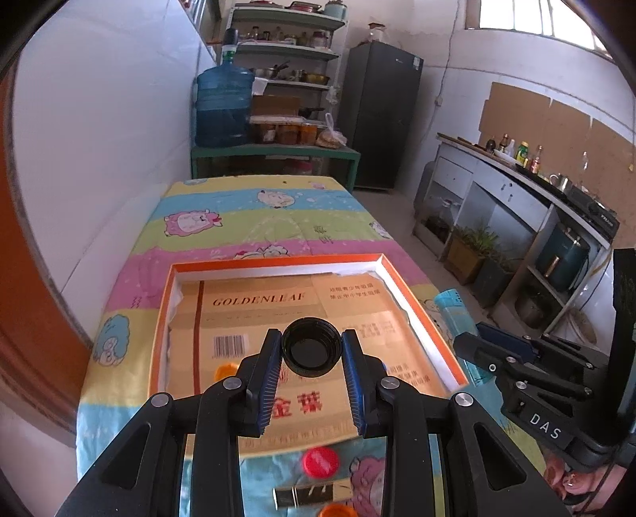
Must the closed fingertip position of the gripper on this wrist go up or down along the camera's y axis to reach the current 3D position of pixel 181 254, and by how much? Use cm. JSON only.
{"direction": "up", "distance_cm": 6.3}

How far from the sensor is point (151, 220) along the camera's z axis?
42.1cm

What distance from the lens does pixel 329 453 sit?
160 mm

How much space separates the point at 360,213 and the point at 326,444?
486mm

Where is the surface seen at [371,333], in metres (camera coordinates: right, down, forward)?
(0.068, 0.072, 0.277)

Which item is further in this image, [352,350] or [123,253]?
[123,253]

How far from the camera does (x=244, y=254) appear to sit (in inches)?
14.21

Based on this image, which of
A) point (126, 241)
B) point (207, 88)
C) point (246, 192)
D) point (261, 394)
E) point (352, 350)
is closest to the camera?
point (261, 394)

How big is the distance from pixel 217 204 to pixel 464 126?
2082mm

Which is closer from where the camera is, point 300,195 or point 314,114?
point 300,195

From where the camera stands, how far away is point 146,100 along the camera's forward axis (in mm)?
328

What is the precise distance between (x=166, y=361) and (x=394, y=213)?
79.41 inches

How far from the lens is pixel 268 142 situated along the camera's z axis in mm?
1040

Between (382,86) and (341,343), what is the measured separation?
2301mm

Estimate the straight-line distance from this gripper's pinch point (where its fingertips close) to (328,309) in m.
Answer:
0.168

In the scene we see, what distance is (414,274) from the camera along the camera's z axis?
395 millimetres

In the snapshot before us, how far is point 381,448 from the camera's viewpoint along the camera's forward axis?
0.575ft

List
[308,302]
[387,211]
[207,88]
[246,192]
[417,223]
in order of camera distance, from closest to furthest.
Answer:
[308,302] < [246,192] < [207,88] < [417,223] < [387,211]

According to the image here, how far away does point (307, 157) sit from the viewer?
1.844 metres

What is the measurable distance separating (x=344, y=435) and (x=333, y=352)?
0.124m

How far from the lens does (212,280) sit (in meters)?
0.308

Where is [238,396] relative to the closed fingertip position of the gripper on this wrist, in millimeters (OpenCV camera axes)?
(-24, 5, -60)

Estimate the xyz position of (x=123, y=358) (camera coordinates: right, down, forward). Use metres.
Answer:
(-0.208, 0.094, 0.196)

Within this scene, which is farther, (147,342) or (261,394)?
(147,342)

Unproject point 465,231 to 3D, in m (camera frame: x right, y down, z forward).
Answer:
(0.912, -0.248, 1.258)

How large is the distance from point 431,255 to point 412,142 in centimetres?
137.0

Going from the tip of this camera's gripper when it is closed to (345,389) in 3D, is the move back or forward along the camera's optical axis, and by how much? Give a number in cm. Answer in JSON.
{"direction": "forward", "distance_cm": 9.1}
